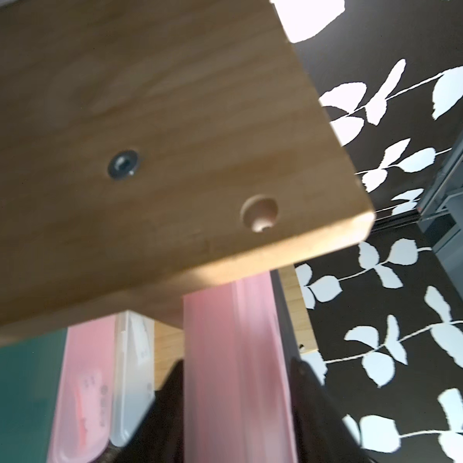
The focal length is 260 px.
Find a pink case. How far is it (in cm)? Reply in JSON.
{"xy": [239, 428], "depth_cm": 6.4}
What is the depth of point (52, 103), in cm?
9.8
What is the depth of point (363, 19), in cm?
35.8
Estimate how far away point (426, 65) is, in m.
0.436
